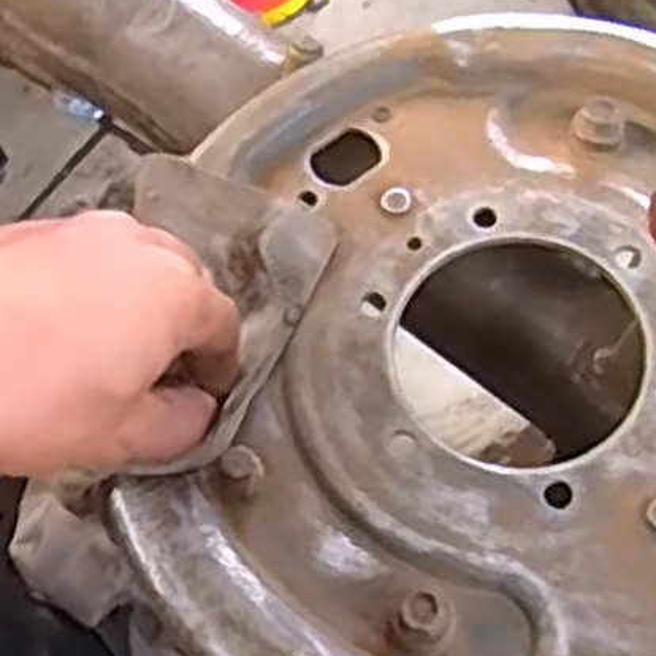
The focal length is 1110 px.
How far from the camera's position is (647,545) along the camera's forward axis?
0.371 m

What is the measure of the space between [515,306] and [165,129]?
184mm

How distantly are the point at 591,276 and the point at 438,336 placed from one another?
0.255 feet

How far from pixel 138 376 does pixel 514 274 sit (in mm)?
182

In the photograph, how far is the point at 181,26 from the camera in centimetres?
49.7

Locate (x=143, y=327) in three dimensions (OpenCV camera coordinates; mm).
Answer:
(-53, 0, 322)

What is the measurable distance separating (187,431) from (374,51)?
0.186 meters

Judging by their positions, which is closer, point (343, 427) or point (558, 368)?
point (343, 427)

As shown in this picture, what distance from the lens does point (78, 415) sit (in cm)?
31.9

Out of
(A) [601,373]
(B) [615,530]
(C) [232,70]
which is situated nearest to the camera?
(B) [615,530]

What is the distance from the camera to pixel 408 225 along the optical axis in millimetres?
436

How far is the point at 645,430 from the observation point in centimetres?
38.8

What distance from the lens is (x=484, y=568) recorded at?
14.80 inches

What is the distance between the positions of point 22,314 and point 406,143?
0.198m

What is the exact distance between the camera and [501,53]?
45.7 cm

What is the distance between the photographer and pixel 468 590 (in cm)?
37.5

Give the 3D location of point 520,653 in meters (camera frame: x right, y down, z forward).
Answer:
(0.062, 0.105, 0.362)

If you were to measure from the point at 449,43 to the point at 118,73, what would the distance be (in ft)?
0.506

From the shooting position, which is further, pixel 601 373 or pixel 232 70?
pixel 232 70

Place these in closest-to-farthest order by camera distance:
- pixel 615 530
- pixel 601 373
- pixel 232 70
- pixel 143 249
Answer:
pixel 143 249, pixel 615 530, pixel 601 373, pixel 232 70

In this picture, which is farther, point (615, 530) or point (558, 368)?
point (558, 368)

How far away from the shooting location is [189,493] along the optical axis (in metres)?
0.387

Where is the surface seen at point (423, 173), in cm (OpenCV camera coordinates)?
(3.9, -6.2, 44.5)
